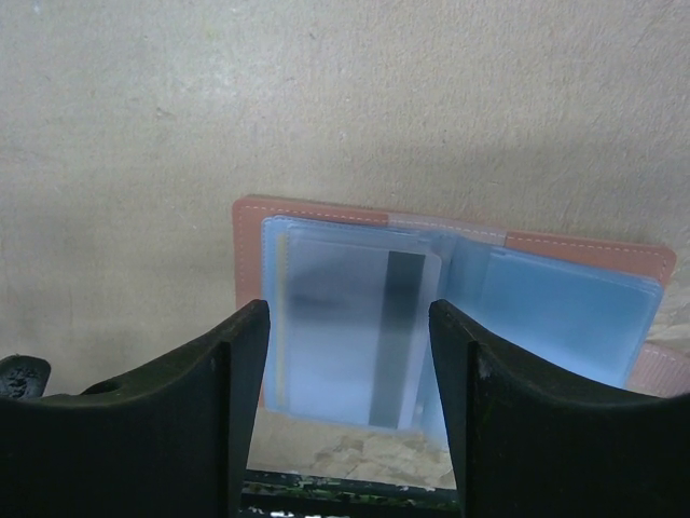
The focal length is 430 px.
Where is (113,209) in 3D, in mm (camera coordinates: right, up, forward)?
(-98, 23, 173)

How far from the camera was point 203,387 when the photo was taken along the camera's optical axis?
0.09 m

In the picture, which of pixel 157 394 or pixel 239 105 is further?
pixel 239 105

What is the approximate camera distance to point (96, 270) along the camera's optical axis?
0.19 m

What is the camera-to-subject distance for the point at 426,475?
212 millimetres

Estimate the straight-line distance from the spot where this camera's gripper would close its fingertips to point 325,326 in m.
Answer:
0.02

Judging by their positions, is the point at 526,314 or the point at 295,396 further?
the point at 295,396

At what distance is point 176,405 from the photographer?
7.2 centimetres

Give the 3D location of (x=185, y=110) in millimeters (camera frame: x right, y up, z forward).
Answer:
(-60, 56, 152)

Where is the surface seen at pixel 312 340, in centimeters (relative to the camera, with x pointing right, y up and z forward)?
(-1.6, -3.1, 17.3)

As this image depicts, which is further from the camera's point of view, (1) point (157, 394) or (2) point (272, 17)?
(2) point (272, 17)

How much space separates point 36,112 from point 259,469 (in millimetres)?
196

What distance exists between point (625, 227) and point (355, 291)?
99 millimetres

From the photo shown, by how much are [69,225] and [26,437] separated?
0.16 metres

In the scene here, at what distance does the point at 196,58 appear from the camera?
144 millimetres

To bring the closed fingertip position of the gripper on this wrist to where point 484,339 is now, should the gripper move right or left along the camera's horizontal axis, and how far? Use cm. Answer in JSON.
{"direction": "right", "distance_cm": 3.4}

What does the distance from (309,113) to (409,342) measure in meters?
0.09

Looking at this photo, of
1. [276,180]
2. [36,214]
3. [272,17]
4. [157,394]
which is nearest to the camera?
[157,394]

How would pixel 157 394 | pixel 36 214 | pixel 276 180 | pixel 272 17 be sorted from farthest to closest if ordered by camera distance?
pixel 36 214, pixel 276 180, pixel 272 17, pixel 157 394

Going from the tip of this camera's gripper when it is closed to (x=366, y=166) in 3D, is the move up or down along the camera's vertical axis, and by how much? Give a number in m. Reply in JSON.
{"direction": "up", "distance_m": 0.051}

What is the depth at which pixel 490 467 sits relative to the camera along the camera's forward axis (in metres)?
0.09

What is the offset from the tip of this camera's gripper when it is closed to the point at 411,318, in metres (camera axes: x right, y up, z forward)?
(0.024, -0.005, 0.012)

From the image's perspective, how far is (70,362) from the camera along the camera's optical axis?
0.700 feet

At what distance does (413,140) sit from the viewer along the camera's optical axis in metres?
0.15

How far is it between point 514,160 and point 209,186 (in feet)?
0.37

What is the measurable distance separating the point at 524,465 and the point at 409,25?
0.410ft

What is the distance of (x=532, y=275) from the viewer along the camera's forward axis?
5.68 inches
